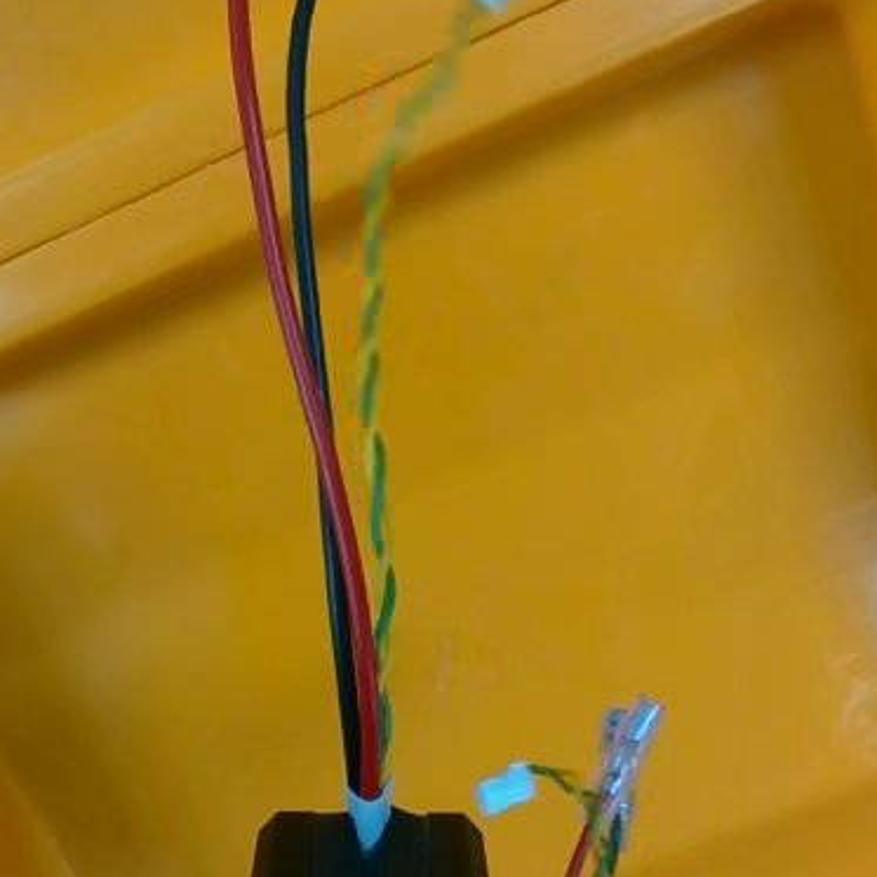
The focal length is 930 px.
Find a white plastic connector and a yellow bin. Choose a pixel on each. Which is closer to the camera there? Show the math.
White plastic connector: pixel (518, 784), depth ≈ 28.5 cm
Yellow bin: pixel (675, 313), depth ≈ 25.4 cm
Comparison: 25.4 < 28.5
Closer: yellow bin
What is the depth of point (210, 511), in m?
0.267
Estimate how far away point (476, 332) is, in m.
0.255
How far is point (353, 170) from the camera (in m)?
0.182
